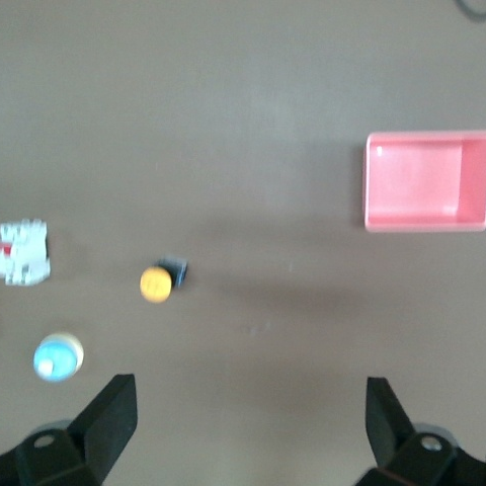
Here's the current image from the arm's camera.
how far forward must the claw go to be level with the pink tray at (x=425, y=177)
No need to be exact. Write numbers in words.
thirty-six centimetres
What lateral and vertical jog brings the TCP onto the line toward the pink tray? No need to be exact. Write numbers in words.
right by twenty centimetres; up by eleven centimetres
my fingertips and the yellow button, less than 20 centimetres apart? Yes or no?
no
